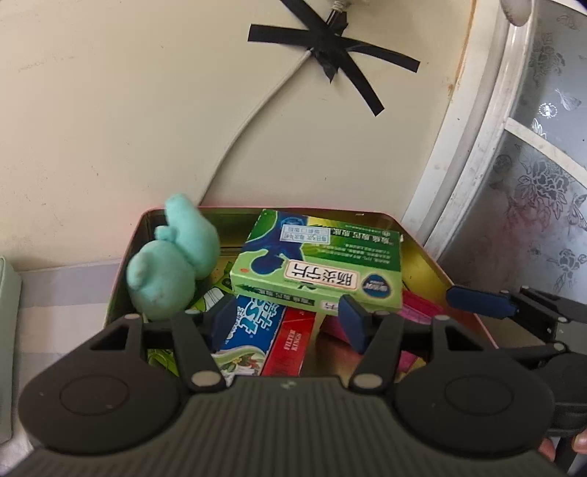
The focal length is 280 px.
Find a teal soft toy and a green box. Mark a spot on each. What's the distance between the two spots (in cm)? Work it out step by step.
Teal soft toy: pixel (164, 272), depth ≈ 21.0 cm
Green box: pixel (294, 260), depth ≈ 20.6 cm
Difference in the image plane ≈ 10.8 cm
Depth difference = 21.0 − 20.6 = 0.4 cm
Straight-line distance = √(difference in the image plane² + depth difference²) = √(10.8² + 0.4²) = 10.8 cm
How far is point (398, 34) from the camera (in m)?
0.25
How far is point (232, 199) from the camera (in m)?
0.32
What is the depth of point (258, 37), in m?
0.21
